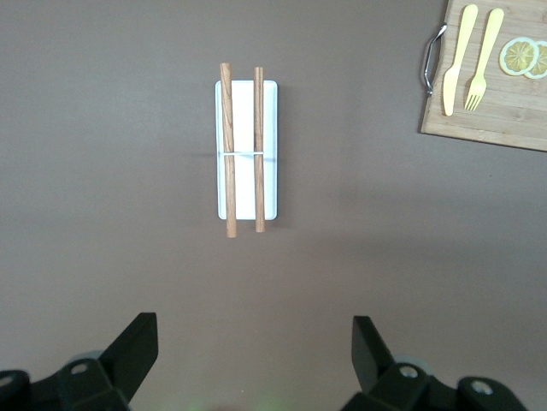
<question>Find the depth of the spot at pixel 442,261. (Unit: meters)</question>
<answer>0.627 m</answer>
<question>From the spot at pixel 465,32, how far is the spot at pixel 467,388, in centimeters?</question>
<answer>62.4 cm</answer>
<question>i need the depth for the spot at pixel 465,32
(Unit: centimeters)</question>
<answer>54.7 cm</answer>
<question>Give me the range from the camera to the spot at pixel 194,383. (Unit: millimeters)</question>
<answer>668 mm</answer>
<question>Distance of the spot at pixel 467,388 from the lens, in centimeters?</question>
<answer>9.7 cm</answer>
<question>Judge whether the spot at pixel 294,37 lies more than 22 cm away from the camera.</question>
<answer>yep</answer>
